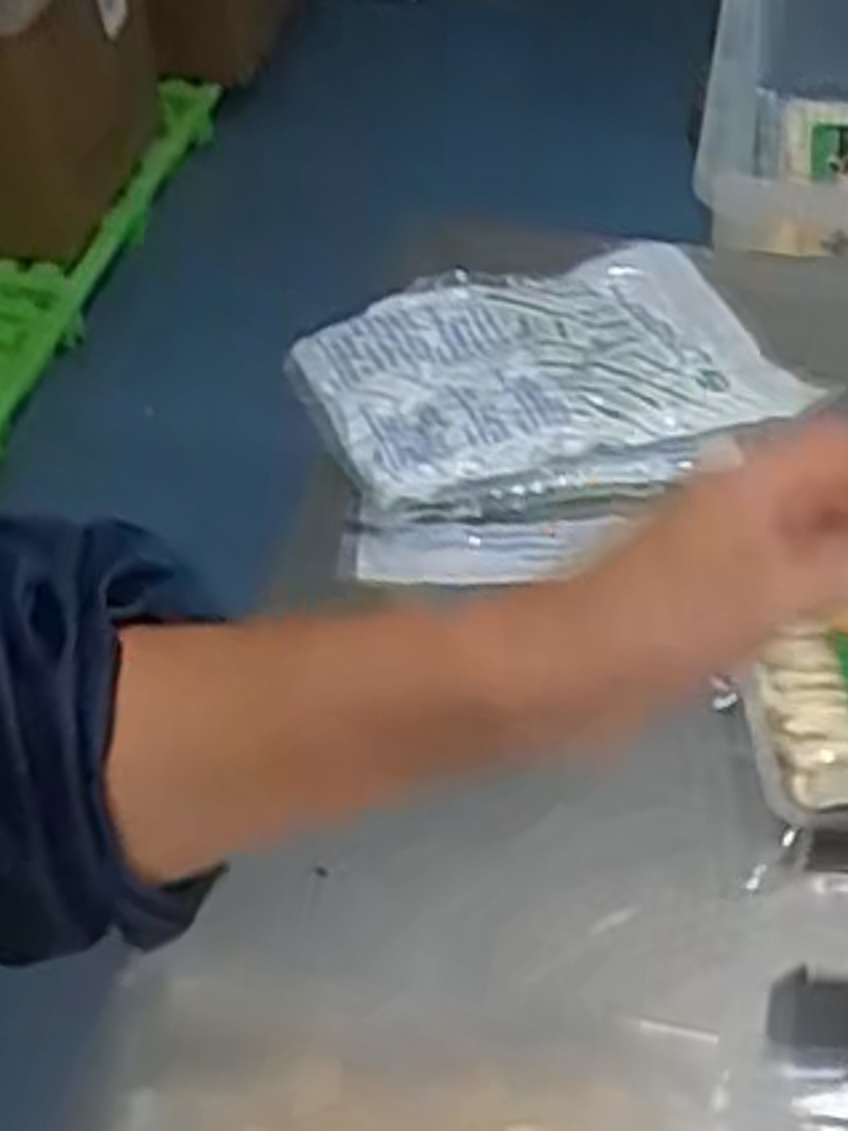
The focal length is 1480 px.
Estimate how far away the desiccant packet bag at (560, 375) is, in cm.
86.6
